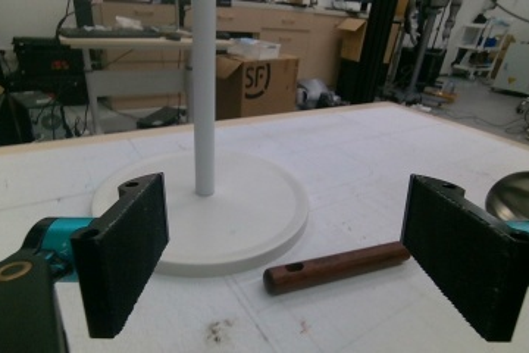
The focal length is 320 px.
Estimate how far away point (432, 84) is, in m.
3.629
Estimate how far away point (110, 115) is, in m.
2.520
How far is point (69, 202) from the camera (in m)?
0.311
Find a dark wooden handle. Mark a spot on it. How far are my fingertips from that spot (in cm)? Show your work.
Where the fingertips would meet: pixel (281, 197), depth ≈ 11.4 cm
Dark wooden handle: pixel (300, 275), depth ≈ 22.9 cm
Ahead = object depth - fingertip depth = 22.9 - 11.4 = 11.5 cm
Right of the fingertips ≈ 2.4 cm
Down from the fingertips ≈ 6.4 cm
Total distance = sqrt(ahead^2 + right^2 + down^2) = sqrt(11.5^2 + 2.4^2 + 6.4^2) = 13.4 cm
